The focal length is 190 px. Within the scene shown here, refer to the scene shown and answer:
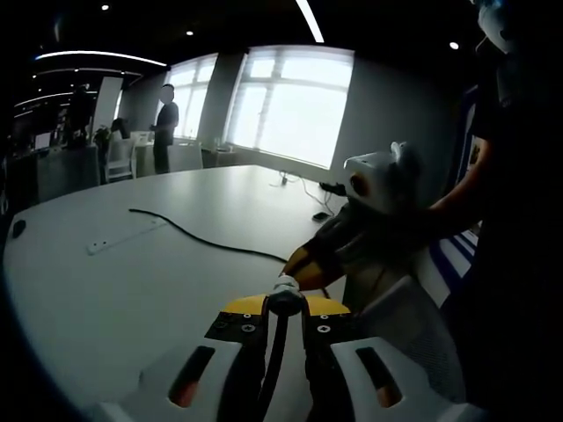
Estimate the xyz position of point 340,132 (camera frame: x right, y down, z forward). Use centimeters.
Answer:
(68.2, -97.8, 203.3)

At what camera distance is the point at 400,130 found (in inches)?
67.72

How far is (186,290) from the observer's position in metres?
0.32

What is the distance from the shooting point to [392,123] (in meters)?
1.74

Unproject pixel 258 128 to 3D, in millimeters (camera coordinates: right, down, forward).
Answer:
(-394, -1258, 2562)

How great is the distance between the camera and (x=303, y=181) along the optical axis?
5.997ft

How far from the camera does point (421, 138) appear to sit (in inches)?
64.05

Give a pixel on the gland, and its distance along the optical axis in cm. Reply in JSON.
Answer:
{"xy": [285, 297], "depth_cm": 10.3}

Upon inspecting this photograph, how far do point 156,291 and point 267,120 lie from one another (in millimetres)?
2659

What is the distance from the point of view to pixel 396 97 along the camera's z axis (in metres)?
1.62

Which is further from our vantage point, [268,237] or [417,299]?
[268,237]

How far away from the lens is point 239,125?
2.67 metres

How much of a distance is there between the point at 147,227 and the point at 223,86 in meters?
3.10

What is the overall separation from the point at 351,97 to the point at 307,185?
132.7 centimetres

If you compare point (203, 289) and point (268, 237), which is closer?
point (203, 289)

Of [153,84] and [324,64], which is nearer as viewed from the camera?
[324,64]

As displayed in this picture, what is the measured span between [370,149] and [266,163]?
140.7cm

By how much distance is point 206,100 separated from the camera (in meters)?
2.74
